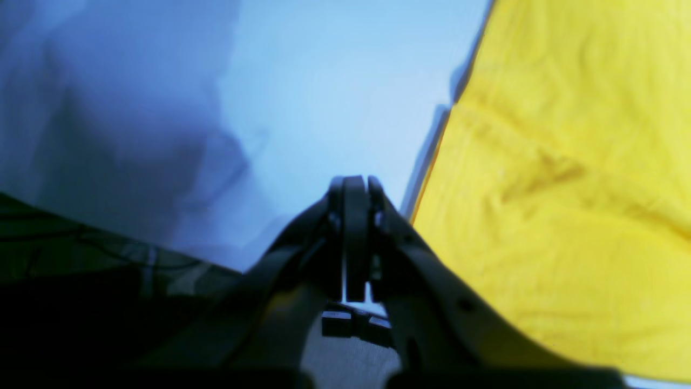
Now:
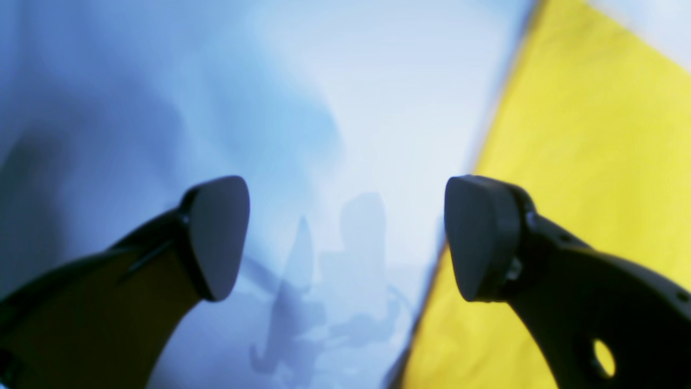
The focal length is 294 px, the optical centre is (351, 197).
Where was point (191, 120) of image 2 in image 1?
out of view
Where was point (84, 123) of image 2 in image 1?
out of view
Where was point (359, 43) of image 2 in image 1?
out of view
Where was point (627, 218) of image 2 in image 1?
out of view
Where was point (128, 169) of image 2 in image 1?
out of view
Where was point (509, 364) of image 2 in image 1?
[566, 71]
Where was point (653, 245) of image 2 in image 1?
out of view
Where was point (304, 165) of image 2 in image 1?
out of view
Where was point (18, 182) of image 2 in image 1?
out of view
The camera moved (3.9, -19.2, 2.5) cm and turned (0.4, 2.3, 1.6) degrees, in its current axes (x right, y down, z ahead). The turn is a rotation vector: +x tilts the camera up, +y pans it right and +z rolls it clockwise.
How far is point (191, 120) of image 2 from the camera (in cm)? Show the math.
In image 1: out of view, so can't triangulate
Depth by eye ≈ 19.3 cm
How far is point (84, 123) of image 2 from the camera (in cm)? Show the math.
In image 1: out of view, so can't triangulate
Depth by eye ≈ 19.6 cm
